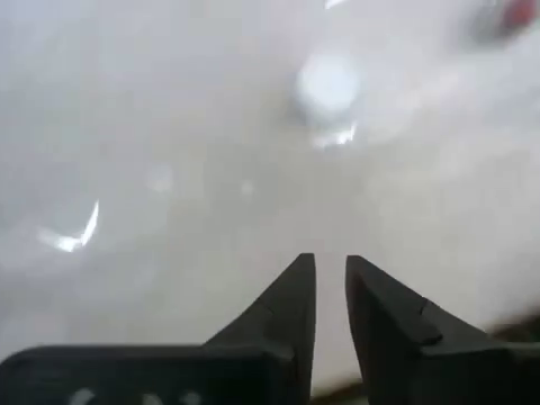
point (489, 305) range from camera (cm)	24.9
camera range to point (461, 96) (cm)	21.7
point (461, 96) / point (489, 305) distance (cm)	14.9
